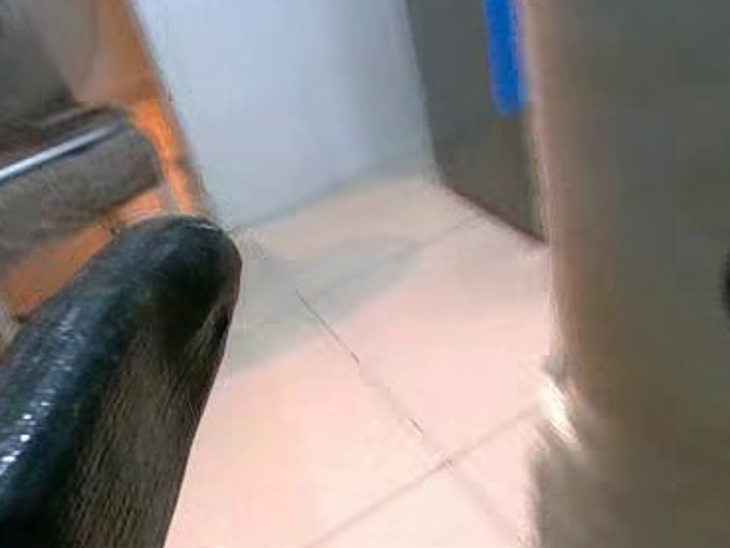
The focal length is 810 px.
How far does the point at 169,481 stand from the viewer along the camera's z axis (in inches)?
3.46

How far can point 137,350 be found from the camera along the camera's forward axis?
0.077m

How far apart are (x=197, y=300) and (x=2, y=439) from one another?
0.101ft

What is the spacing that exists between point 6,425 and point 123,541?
0.056ft

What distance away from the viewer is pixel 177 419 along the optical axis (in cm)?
8.9

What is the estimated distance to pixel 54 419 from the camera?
2.60 inches

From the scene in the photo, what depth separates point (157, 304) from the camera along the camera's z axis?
0.082 metres

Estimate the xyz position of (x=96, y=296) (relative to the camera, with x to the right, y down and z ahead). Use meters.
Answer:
(-0.025, 0.002, 0.078)

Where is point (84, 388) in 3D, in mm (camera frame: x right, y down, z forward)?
(-23, 9, 69)

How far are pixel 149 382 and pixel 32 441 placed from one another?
16mm

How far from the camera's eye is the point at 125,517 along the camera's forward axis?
2.96 inches

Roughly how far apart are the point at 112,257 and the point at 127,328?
0.044 feet

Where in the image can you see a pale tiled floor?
(346,517)

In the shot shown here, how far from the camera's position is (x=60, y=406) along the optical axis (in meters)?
0.067

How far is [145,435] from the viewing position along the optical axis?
0.259 ft
